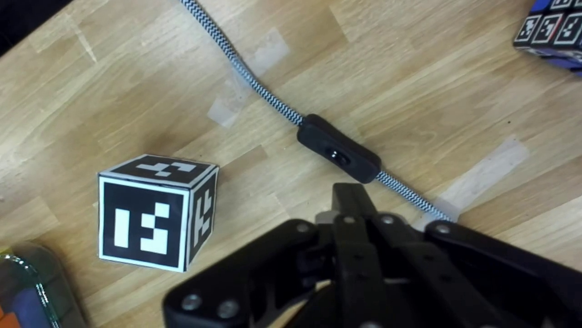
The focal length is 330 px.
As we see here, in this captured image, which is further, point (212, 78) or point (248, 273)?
point (212, 78)

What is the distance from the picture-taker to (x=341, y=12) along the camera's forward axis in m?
0.21

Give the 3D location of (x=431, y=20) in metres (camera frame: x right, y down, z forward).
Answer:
(0.087, -0.089, 0.206)

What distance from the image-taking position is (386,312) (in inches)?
2.88

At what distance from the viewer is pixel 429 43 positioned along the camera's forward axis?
209 mm

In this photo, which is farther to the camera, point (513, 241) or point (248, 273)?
point (513, 241)

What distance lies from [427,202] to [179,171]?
16.3 centimetres

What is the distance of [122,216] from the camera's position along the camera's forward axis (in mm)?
184

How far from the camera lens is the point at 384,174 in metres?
0.22

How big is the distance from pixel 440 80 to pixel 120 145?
22.1cm

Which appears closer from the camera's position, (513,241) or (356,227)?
(356,227)

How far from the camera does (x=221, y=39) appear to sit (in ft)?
0.69

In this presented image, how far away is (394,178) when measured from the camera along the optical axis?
0.23 meters

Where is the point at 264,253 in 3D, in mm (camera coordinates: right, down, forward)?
(-8, 27, 105)

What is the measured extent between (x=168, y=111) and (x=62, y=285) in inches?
6.43

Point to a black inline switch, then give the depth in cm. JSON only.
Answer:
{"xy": [339, 147], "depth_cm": 20.7}

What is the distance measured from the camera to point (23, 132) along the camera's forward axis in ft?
0.79

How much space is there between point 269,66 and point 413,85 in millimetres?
94
